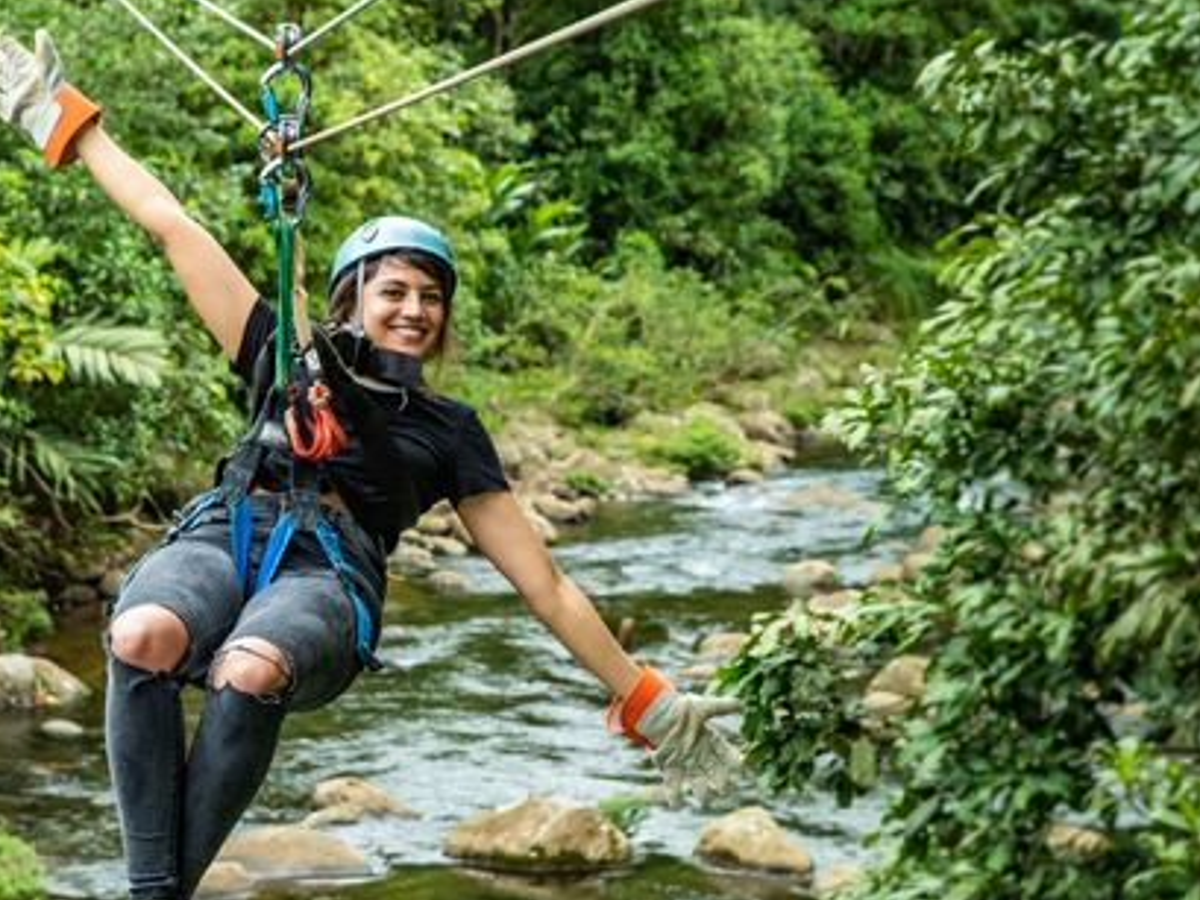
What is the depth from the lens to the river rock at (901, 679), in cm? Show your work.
Edge pixels: (867, 687), (925, 686)
True span across the line of sight ≈ 35.1 cm
Span in pixels = √((925 - 867)² + (687 - 686)²) = 58 px
Focal length ≈ 2210 px
Distance = focal length × true span / span in pixels = 2210 × 35.1 / 58 = 1337.4 cm
